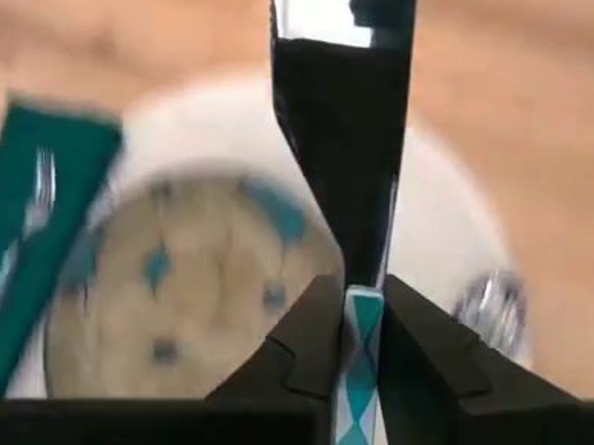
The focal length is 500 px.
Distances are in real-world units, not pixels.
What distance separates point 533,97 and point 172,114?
0.849 feet

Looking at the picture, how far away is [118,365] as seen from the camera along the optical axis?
34.0 cm

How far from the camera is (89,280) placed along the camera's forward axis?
0.352 m

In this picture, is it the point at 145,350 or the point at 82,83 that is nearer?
the point at 145,350

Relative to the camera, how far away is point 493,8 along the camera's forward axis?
334mm

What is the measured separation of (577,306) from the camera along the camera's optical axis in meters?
0.283

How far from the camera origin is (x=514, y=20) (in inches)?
12.92

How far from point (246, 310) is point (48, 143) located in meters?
0.221

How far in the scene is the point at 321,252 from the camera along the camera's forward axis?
305mm

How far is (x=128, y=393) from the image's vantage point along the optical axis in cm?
33.4

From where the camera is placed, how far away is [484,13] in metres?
0.335

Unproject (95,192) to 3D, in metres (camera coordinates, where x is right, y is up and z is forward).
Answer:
(-0.155, 0.023, 0.384)

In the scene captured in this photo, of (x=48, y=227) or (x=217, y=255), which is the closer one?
(x=217, y=255)

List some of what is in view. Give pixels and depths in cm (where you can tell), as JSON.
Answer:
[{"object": "shiny blade", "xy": [339, 69]}, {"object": "plate", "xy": [456, 223], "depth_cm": 30.8}, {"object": "knife", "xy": [339, 23]}]

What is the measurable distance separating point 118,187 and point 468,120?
0.260m

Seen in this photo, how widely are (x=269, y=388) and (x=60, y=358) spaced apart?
329 mm

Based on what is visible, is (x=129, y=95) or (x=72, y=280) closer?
(x=72, y=280)

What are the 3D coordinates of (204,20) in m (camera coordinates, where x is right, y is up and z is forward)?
(-0.075, 0.164, 0.401)
